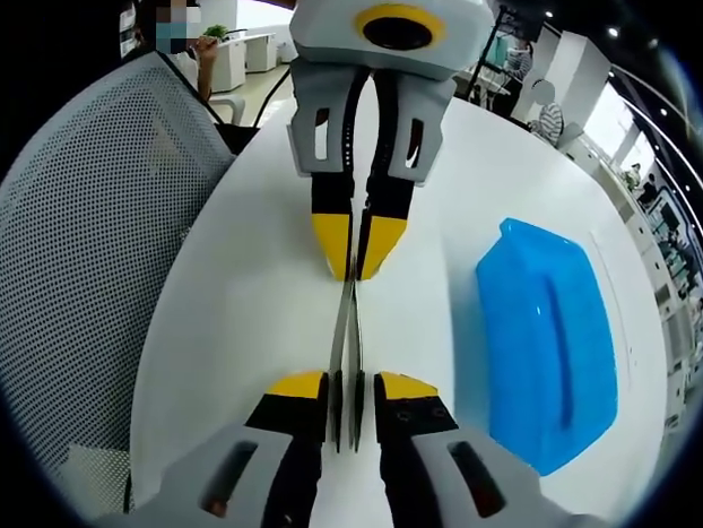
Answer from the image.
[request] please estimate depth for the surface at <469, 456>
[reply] Roughly 43 millimeters
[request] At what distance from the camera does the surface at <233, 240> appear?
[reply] Roughly 161 millimeters
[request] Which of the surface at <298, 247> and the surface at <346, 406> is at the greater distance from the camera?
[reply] The surface at <298, 247>
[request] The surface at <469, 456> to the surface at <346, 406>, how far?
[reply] Roughly 84 millimeters
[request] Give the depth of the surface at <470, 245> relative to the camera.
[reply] Roughly 192 millimeters
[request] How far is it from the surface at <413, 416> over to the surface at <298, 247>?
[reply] Roughly 132 millimeters
